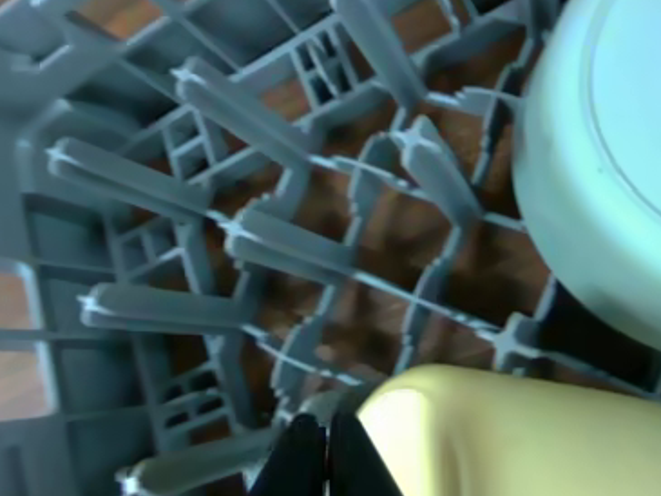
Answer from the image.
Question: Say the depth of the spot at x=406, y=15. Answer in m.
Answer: 0.247 m

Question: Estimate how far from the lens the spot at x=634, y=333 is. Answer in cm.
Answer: 15.4 cm

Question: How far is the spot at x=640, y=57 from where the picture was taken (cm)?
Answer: 12.3 cm

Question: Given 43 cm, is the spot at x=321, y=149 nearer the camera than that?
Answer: Yes

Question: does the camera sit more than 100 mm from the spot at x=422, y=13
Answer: Yes

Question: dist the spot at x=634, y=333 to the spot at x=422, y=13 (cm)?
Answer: 15.6 cm

